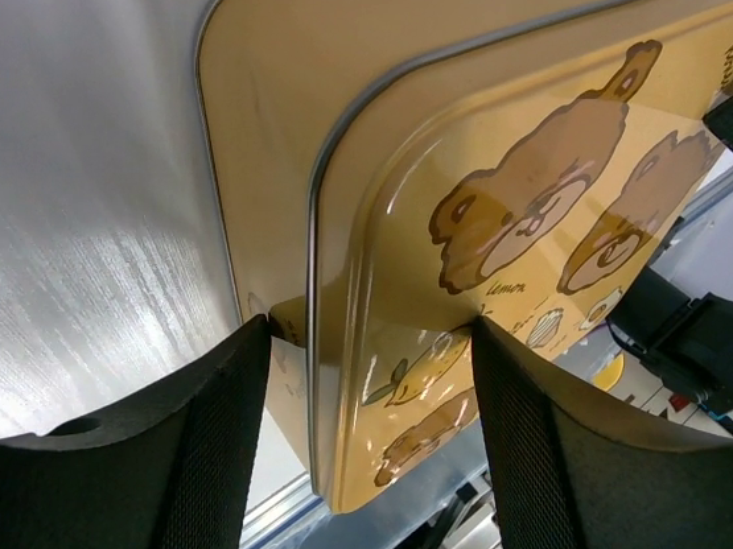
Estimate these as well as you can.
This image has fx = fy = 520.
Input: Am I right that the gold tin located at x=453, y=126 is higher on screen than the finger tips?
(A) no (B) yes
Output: (B) yes
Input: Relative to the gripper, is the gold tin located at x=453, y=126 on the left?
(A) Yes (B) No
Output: (B) No
